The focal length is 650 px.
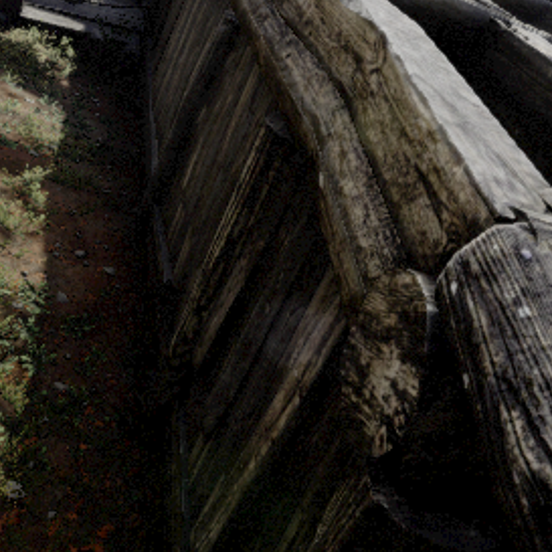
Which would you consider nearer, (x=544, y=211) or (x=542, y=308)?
(x=542, y=308)

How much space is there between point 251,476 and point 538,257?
1856 mm

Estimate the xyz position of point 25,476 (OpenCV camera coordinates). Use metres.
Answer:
(-1.56, 1.24, 4.46)

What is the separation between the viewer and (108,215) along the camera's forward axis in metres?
6.99

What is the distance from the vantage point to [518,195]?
208cm

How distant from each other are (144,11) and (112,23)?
0.92m

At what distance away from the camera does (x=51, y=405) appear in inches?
192

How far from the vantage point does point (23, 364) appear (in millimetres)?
4997

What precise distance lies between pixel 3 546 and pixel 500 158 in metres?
3.59

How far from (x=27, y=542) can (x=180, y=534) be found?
0.93m

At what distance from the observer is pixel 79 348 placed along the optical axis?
17.7 feet

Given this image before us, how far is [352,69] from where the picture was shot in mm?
3208

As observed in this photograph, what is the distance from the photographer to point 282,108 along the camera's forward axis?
3843mm

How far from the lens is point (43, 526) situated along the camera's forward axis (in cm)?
429

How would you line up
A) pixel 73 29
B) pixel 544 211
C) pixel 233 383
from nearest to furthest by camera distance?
pixel 544 211 → pixel 233 383 → pixel 73 29

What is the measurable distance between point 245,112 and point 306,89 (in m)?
1.26

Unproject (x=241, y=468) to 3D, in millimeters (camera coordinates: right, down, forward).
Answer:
(-146, 912, 3276)

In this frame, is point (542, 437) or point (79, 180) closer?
point (542, 437)

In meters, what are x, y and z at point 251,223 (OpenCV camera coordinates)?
(-0.13, -0.35, 4.06)

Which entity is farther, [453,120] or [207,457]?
[207,457]

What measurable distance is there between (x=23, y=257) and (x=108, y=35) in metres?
5.63

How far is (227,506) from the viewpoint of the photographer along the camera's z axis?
10.8 ft

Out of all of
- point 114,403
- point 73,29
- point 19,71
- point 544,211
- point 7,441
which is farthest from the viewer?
point 73,29
